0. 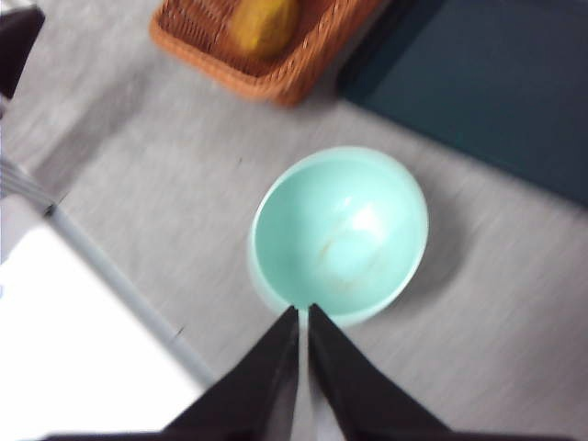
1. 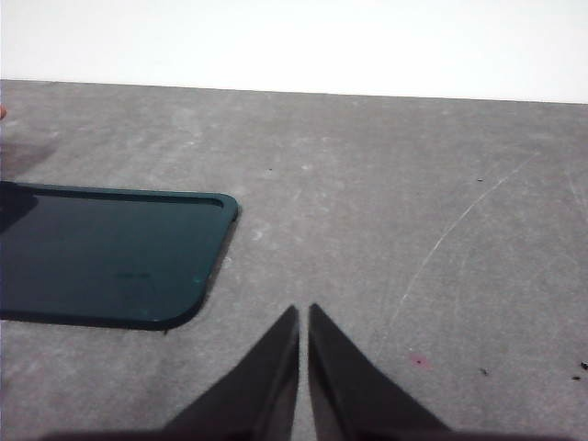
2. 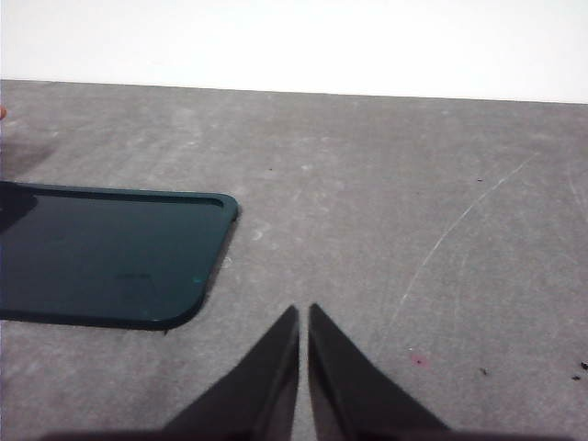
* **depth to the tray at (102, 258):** 32.2 centimeters
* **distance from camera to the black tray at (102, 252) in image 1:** 32.7 centimeters
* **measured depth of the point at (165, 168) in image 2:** 45.7 centimeters
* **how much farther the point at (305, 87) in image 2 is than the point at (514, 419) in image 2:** 45.4 centimeters
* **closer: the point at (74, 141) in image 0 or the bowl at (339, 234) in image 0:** The bowl at (339, 234) in image 0
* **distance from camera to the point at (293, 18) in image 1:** 62.0 centimeters
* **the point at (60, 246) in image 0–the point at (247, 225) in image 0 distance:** 21.1 centimeters
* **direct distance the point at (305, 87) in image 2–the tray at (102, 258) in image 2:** 45.7 centimeters
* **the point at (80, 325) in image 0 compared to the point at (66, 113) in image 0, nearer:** The point at (80, 325) in image 0
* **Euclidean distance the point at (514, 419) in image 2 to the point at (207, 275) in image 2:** 21.0 centimeters
